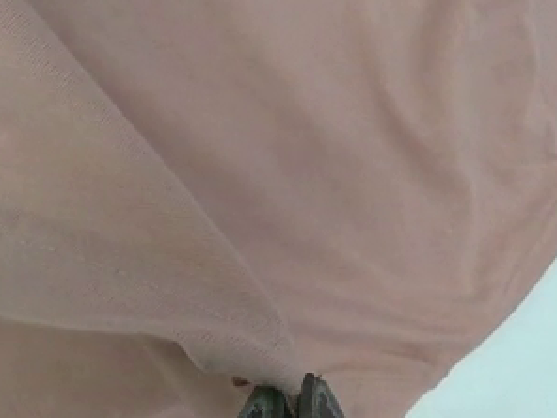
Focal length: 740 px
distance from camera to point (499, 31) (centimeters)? 31.0 centimeters
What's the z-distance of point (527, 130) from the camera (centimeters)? 32.2 centimeters
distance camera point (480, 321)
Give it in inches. 12.3 inches
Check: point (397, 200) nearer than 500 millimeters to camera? Yes
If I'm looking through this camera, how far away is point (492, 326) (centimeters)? 31.4 centimeters
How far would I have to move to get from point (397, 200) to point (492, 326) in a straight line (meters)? 0.074 meters
